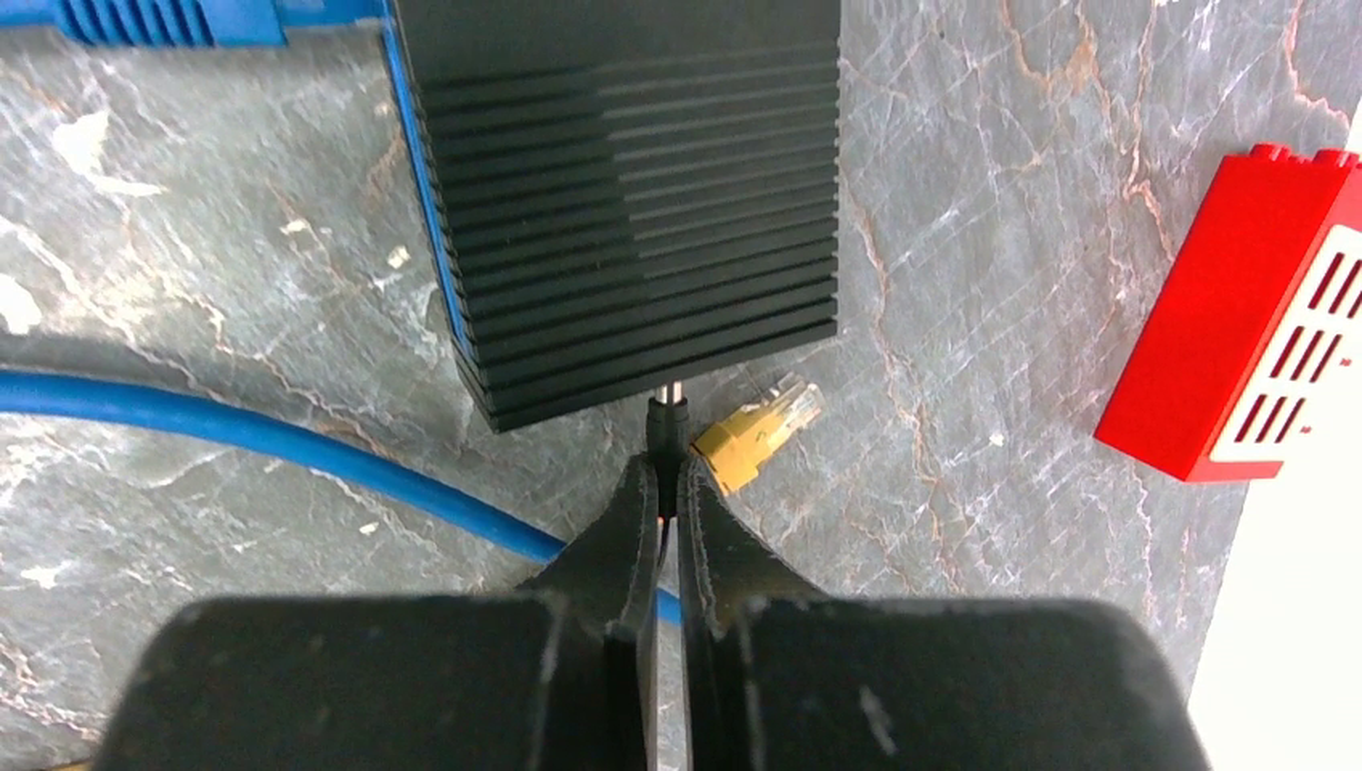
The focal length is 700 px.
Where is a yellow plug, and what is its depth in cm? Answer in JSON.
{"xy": [744, 437], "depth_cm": 15.3}
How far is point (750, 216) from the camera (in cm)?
11.2
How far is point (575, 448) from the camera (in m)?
0.147
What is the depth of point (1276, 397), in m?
0.213
